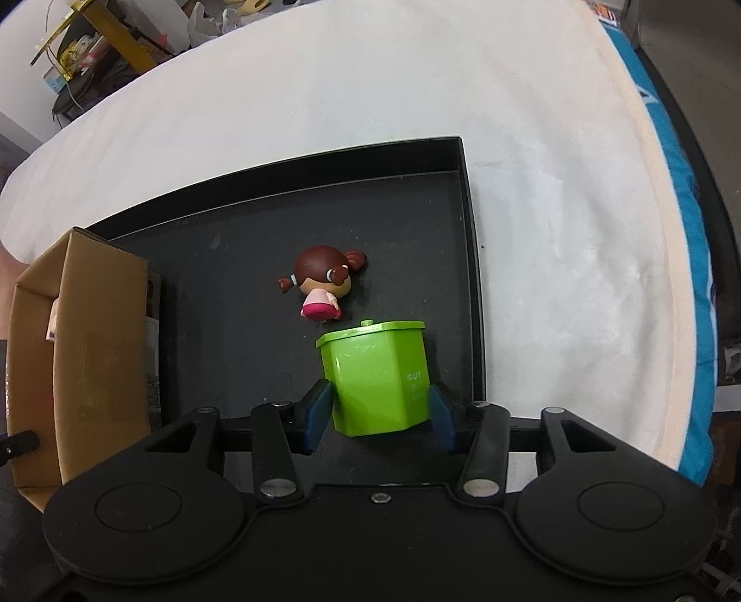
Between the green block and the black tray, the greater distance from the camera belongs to the black tray.
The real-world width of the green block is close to 1.6 inches.
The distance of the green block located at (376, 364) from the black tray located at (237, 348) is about 5.1 inches.
